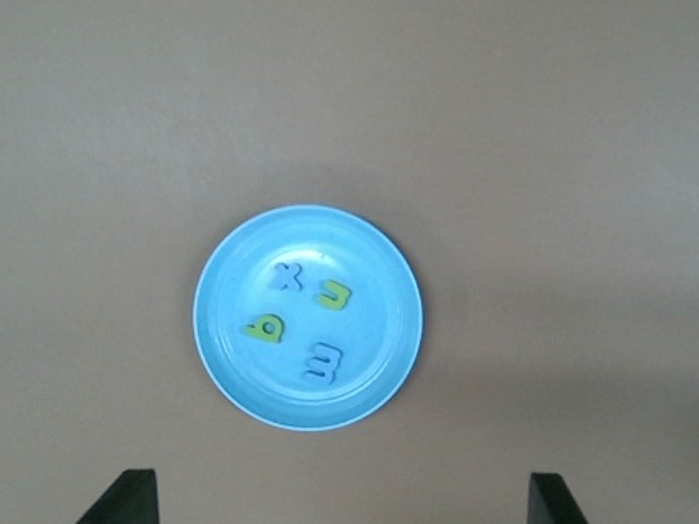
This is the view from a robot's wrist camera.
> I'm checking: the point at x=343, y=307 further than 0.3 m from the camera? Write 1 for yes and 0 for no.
1
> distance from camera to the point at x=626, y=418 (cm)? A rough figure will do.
roughly 57 cm
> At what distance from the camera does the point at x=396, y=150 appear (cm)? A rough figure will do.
roughly 56 cm
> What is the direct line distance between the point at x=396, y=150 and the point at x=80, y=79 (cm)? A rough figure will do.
roughly 29 cm
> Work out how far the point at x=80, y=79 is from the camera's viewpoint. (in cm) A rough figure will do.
roughly 57 cm
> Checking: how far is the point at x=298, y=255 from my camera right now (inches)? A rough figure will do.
roughly 22 in
